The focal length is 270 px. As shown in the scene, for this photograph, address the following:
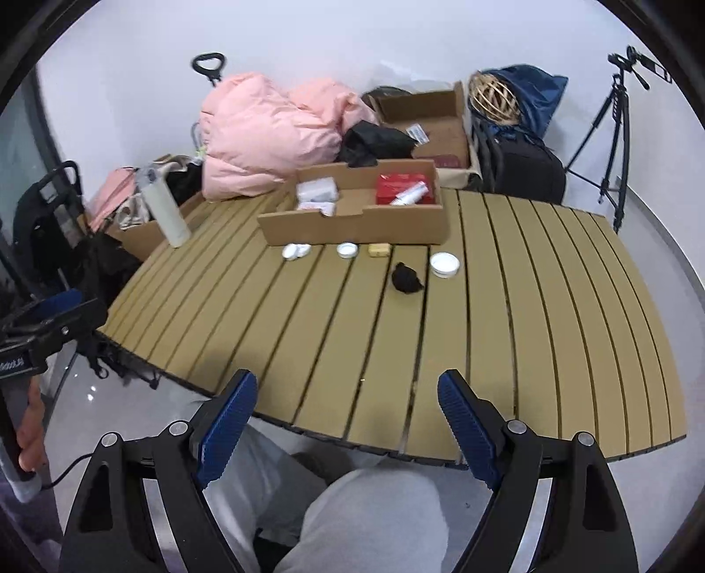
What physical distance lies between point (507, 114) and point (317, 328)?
888 millimetres

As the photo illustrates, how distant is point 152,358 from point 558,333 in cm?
59.6

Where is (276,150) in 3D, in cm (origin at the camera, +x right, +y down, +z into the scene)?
(-16.5, -34.5, 54.9)

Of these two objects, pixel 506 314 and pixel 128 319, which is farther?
pixel 128 319

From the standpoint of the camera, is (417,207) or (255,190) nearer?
(417,207)

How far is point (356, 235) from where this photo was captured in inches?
16.79

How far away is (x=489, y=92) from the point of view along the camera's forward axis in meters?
0.595

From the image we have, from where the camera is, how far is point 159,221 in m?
0.512

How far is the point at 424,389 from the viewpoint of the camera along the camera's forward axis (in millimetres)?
265

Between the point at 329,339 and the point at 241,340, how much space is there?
0.126 meters

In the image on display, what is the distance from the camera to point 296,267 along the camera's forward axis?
0.429 meters

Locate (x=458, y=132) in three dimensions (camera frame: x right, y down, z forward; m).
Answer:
(0.292, -0.440, 0.573)

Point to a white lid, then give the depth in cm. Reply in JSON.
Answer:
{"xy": [444, 265], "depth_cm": 35.8}

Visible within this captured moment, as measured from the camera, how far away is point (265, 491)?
32.7cm

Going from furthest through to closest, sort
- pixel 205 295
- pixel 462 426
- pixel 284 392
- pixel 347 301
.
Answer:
pixel 205 295, pixel 347 301, pixel 284 392, pixel 462 426

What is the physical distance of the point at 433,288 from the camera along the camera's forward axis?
35.4cm

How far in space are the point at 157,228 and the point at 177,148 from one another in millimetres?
715

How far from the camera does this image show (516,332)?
28.3cm
